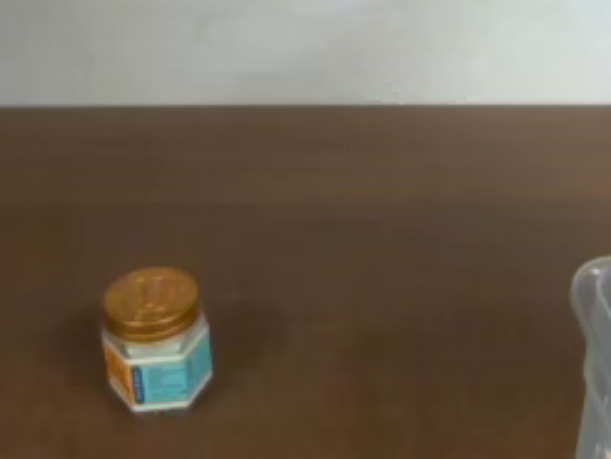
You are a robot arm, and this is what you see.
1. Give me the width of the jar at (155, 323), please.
It measures about 42 millimetres.
